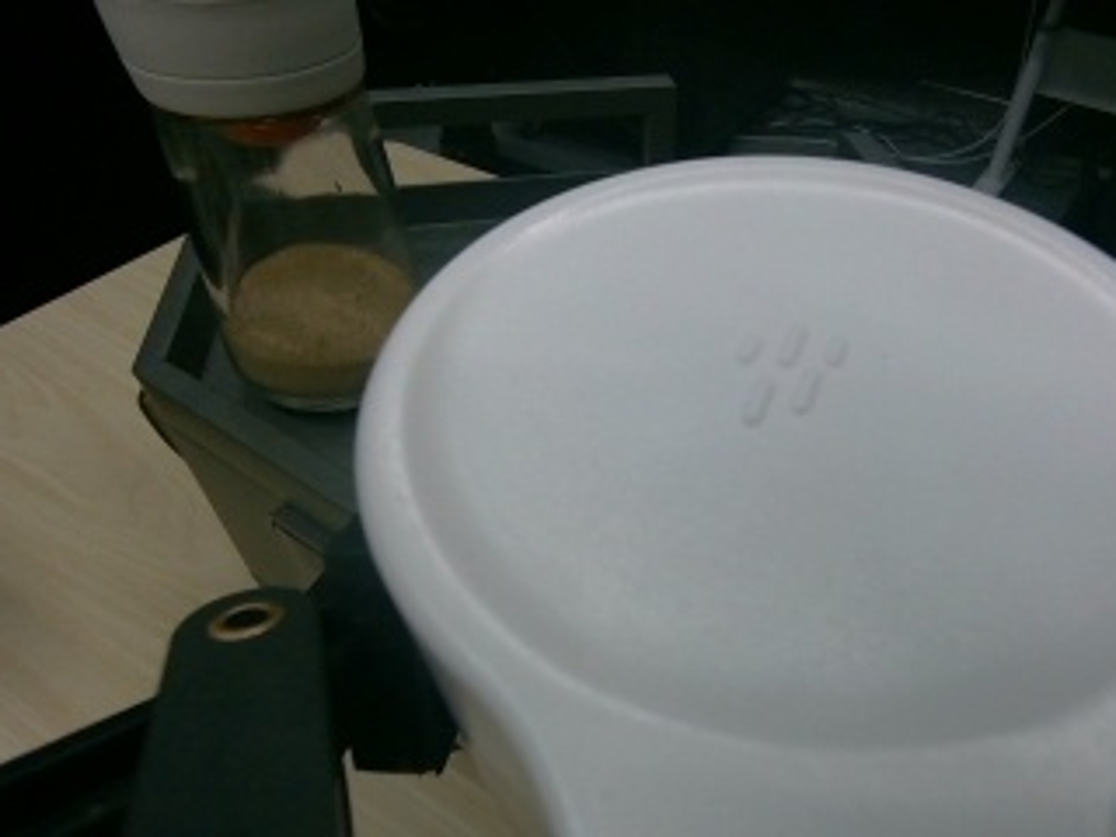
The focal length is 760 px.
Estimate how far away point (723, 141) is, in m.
2.384
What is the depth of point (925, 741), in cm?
5.6
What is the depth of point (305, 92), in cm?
18.8
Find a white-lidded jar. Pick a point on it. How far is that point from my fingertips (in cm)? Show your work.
Where the fingertips would meet: at (731, 462), depth ≈ 11.2 cm
White-lidded jar: at (245, 64), depth ≈ 17.7 cm
Forward = object depth − fingertip depth = 17.7 − 11.2 = 6.5 cm
Right of the fingertips ≈ -10.9 cm
Down from the fingertips ≈ -9.0 cm
Distance = √(forward² + right² + down²) = √(6.5² + (-10.9)² + (-9.0)²) = 15.6 cm
